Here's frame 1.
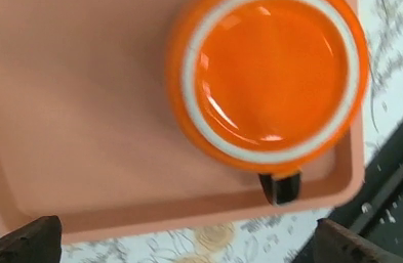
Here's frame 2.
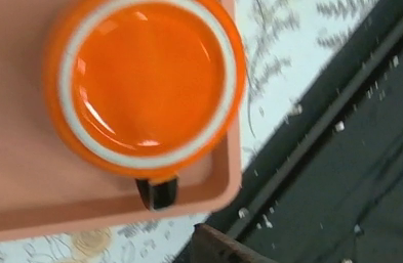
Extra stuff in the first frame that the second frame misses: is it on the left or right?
left
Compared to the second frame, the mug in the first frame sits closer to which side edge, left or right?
right
